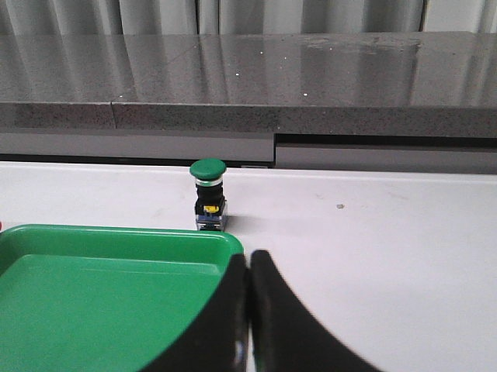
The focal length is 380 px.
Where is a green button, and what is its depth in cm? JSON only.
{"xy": [206, 170], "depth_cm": 39.0}
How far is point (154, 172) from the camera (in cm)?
55.2
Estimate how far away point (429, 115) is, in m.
0.478
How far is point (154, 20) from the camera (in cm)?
104.8
